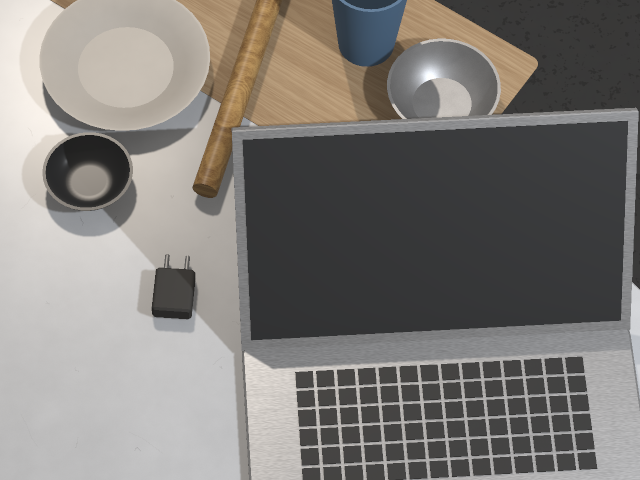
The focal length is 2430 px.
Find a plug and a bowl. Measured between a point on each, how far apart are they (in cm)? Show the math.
Plug: at (173, 291), depth: about 223.9 cm
Bowl: at (87, 171), depth: about 231.6 cm
Difference in the image plane: about 14.2 cm
Depth difference = 231.6 - 223.9 = 7.7 cm
Straight-line distance = sqrt(difference in the image plane^2 + depth difference^2) = sqrt(14.2^2 + 7.7^2) = 16.2 cm
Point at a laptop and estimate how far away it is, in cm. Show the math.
Pixel: (439, 297)
Opposite edges: (239, 295), (631, 293)
Apparent span = sqrt((631 - 239)^2 + (295 - 293)^2) = 392 px
Physical span: about 35.8 cm
Distance = focal length * physical span / apparent span = 2430 * 35.8 / 392 = 221.9 cm
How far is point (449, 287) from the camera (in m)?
2.204
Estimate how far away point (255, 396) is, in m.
2.198
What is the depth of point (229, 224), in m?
2.296
